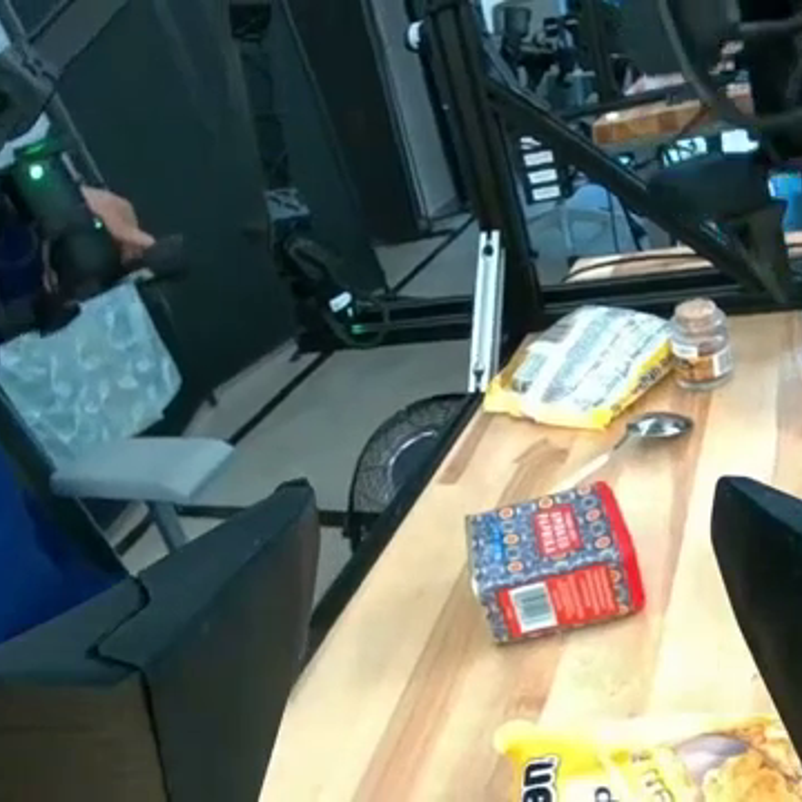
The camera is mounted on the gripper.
how far left or right do the fingers have to go to be in line with the spoon
Round it. Answer: right by 12 centimetres
Give the lateral move that would center the gripper on the box seen at (549, 544). Round it. Answer: right by 3 centimetres
After going 87 centimetres forward, am I still short of the small jar? Answer: no
How far ahead of the fingertips, along the gripper's axis, is the box seen at (549, 544)? Round it. Answer: around 22 centimetres
Figure out whether the small jar lies left or right of the hand. Answer: right
How far past the fingertips, in the pointing direction, is the spoon? Round it. Answer: around 36 centimetres
